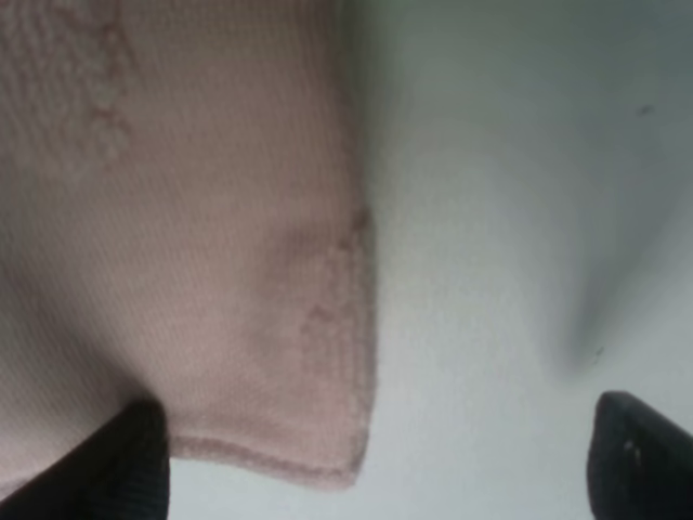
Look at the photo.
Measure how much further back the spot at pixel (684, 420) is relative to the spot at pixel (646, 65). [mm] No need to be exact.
45 mm
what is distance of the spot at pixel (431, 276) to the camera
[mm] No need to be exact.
118 mm
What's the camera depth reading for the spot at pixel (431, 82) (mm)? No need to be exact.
99 mm
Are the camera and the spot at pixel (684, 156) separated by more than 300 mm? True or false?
False
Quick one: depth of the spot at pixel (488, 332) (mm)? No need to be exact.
126 mm
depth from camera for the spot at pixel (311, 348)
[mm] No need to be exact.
118 mm
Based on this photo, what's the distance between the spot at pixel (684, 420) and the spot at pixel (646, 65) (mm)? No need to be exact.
84 mm
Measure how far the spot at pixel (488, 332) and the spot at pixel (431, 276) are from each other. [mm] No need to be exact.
18 mm
